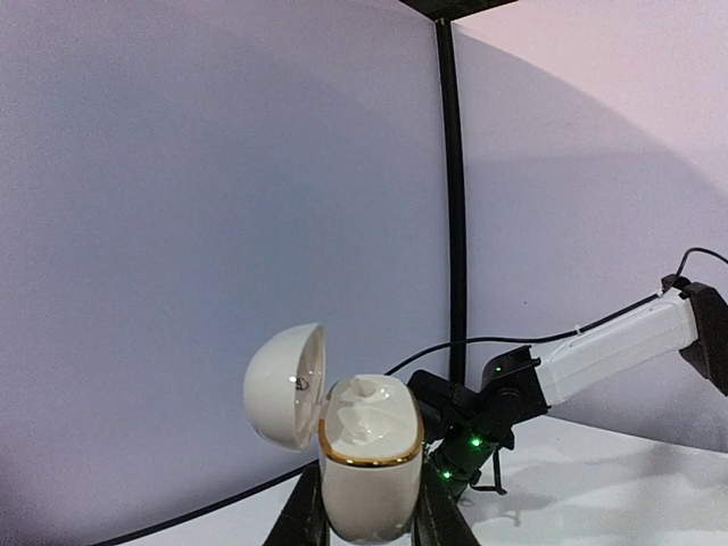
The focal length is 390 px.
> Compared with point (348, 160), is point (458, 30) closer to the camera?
No
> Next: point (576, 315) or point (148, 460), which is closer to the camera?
That's point (148, 460).
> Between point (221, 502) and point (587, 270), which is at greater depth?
Point (587, 270) is deeper.
